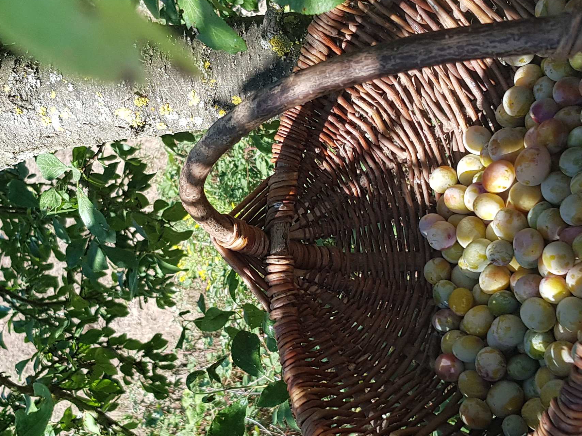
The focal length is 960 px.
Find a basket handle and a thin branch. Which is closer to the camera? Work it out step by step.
Basket handle: pixel (342, 80), depth ≈ 60.5 cm
Thin branch: pixel (31, 391), depth ≈ 100.2 cm
Depths: 60.5 < 100.2
Closer to the camera: basket handle
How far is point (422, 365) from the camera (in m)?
0.896
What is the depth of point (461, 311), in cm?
88.8
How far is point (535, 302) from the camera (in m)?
0.830
